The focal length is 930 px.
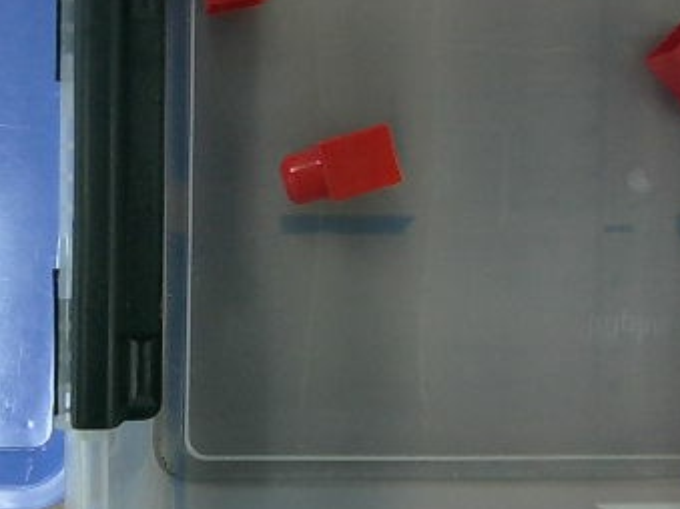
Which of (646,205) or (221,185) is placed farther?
(646,205)

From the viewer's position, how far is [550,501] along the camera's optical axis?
1.774ft

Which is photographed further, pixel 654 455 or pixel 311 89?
pixel 654 455

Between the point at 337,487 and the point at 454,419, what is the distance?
7.4cm

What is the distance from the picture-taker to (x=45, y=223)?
0.479 meters

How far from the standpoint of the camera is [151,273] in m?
0.329

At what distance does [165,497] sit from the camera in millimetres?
501

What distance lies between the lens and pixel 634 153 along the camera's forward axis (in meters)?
0.527

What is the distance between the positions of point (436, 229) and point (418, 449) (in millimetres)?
122

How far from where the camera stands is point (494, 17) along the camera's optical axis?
1.661ft

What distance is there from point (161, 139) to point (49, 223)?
17.9 cm

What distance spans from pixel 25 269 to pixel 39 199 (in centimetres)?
3.8

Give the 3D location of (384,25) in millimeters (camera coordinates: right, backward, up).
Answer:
(24, -497, 123)

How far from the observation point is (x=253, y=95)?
0.489 metres

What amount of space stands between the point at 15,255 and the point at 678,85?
36.6 cm

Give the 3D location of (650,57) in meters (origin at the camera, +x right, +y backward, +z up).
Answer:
(0.167, -0.518, 0.107)

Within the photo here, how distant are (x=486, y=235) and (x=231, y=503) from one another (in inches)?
7.95

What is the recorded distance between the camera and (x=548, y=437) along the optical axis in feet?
1.761

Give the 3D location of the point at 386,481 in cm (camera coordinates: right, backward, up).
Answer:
(2.4, -52.4, -12.5)

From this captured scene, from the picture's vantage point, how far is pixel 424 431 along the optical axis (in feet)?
1.722
